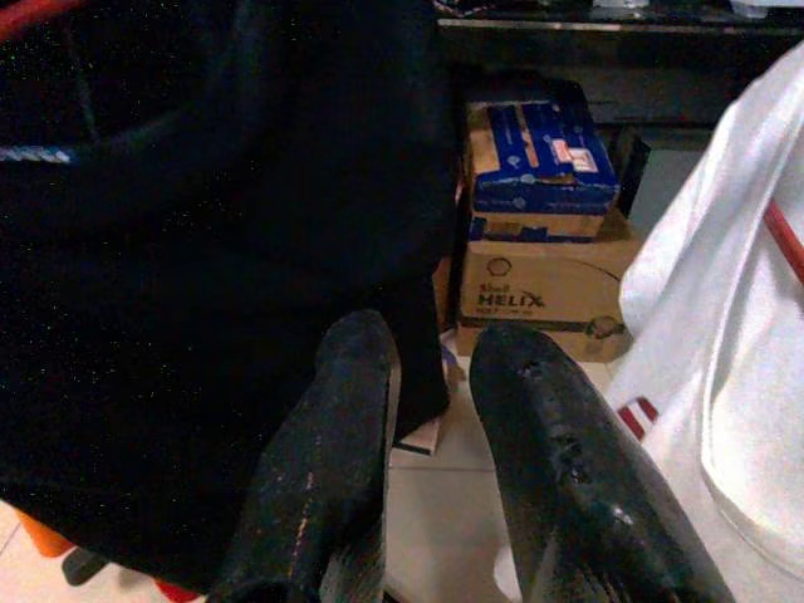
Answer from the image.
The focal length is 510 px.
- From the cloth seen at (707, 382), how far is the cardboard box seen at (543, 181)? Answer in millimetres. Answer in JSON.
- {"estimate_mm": 673}
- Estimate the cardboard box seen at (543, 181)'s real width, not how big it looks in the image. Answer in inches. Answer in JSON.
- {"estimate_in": 9.7}
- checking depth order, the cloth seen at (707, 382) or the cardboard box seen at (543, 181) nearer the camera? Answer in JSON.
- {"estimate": "cloth"}
